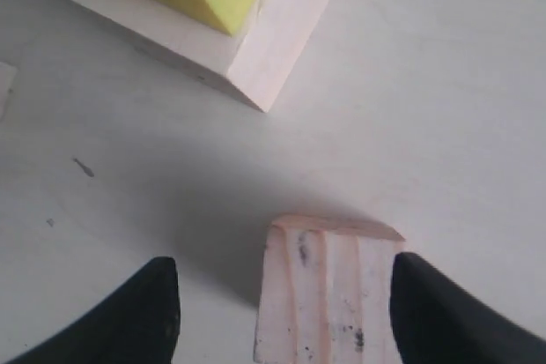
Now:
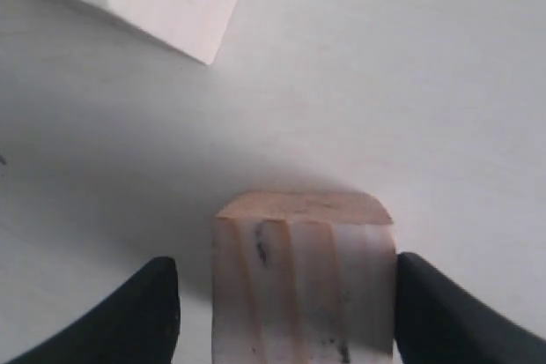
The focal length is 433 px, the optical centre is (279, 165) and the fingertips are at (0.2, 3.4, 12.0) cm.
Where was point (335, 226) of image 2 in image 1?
[360, 239]
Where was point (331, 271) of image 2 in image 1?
[355, 272]
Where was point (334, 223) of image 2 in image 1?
[360, 236]
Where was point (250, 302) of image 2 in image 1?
[290, 291]
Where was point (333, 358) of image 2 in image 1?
[350, 341]
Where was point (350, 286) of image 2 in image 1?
[369, 285]
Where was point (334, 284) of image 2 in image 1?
[356, 282]
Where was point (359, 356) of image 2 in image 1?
[371, 341]
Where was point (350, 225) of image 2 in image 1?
[372, 238]
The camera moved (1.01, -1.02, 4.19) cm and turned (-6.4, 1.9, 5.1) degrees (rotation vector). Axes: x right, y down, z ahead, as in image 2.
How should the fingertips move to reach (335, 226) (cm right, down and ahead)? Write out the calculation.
Match in image 1: (360, 239)
Lens distortion: small
Corrected for the turn = (360, 239) rotated by (6.4, -1.9, -5.1) degrees = (348, 183)
Disparity in y = 183 - 226 = -43 px
Pixels from centre = 183 - 165 = 18 px
Depth = (focal length × move down - pixels from centre × move ahead) / disparity = (433 × (-1.02) - 18 × 4.19) / (-43) = (-441.66 - 75.42) / (-43) = -517.08 / (-43) = 12.0 cm
Right of the camera = (x - centre x) × depth / focal length = (335 - 279) × 12.0 / 433 = 1.6 cm
Down from the camera = (y - centre y) × depth / focal length = (226 - 165) × 12.0 / 433 = 1.7 cm
From the fingertips = (right, down, depth) - fingertips = (1.6, 1.7, 12.0) - (0.2, 3.4, 12.0) = (1.4, -1.7, 0.0) cm
Between the fingers? maybe
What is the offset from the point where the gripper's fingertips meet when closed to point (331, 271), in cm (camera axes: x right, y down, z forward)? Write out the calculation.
Match in image 1: (355, 272)
Lens distortion: small
Corrected for the turn = (355, 272) rotated by (6.4, -1.9, -5.1) degrees = (346, 215)
Disparity in y = 215 - 271 = -56 px
Pixels from centre = 215 - 165 = 50 px
Depth = (focal length × move down - pixels from centre × move ahead) / disparity = (433 × (-1.02) - 50 × 4.19) / (-56) = (-441.66 - 209.5) / (-56) = -651.16 / (-56) = 11.6 cm
Right of the camera = (x - centre x) × depth / focal length = (331 - 279) × 11.6 / 433 = 1.4 cm
Down from the camera = (y - centre y) × depth / focal length = (271 - 165) × 11.6 / 433 = 2.8 cm
From the fingertips = (right, down, depth) - fingertips = (1.4, 2.8, 11.6) - (0.2, 3.4, 12.0) = (1.2, -0.6, -0.4) cm
Between the fingers? yes
